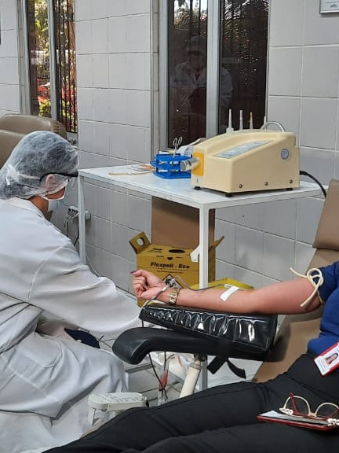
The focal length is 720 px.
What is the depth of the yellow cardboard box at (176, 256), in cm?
287.5
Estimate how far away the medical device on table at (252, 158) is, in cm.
247.7
